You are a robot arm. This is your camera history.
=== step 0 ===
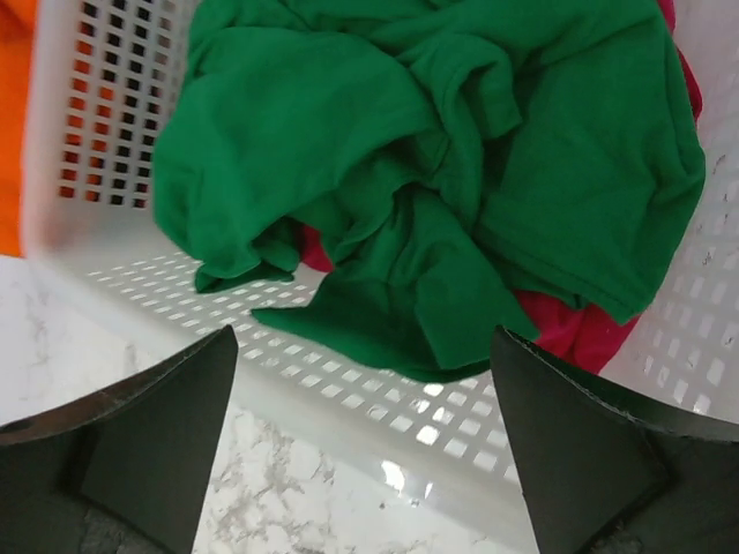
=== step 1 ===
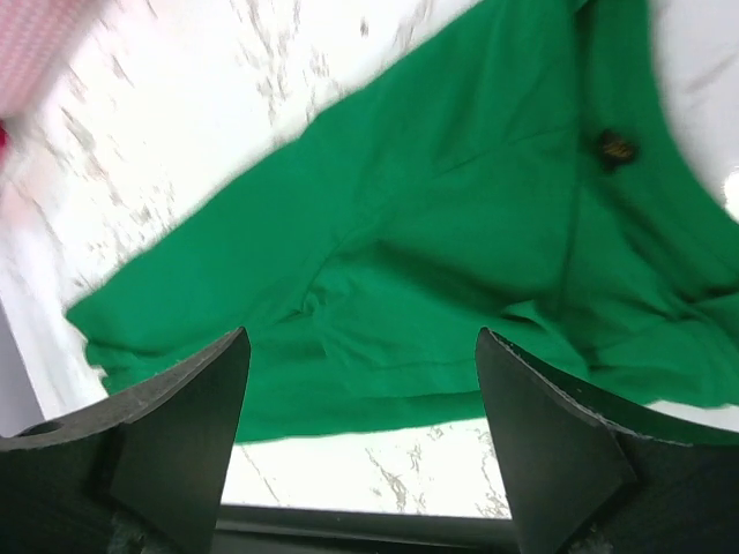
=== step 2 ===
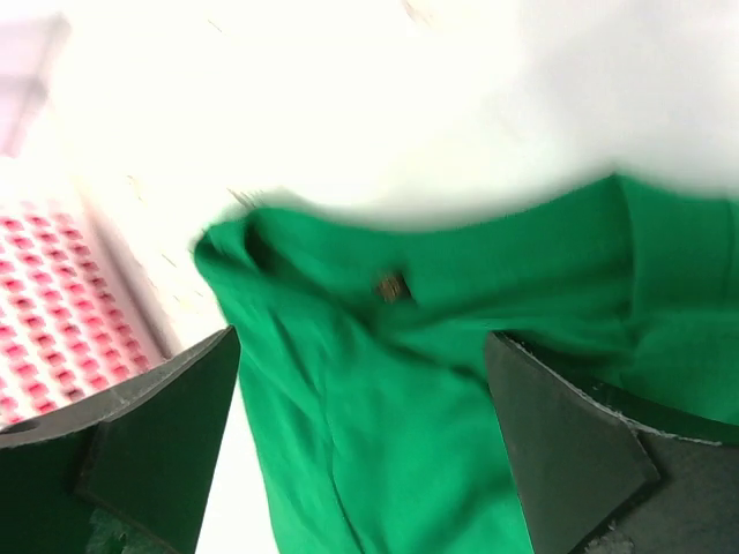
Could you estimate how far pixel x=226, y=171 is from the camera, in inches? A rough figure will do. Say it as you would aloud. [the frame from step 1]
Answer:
fourteen inches
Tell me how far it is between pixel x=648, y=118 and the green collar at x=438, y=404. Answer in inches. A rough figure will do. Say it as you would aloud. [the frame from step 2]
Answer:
four inches
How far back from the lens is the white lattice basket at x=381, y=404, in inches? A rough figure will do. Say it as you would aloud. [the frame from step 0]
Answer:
seven inches
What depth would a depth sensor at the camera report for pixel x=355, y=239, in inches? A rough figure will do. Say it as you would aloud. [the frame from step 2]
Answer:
seven inches
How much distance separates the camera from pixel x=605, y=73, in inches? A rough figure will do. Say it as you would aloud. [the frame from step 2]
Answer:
four inches
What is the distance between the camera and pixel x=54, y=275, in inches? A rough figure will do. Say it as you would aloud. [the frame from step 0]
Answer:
ten inches
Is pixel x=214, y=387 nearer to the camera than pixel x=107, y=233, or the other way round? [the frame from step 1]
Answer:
pixel x=214, y=387
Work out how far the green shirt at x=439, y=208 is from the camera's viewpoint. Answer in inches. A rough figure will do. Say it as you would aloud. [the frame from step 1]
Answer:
ten inches
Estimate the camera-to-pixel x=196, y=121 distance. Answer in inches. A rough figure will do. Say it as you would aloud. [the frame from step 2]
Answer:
eight inches
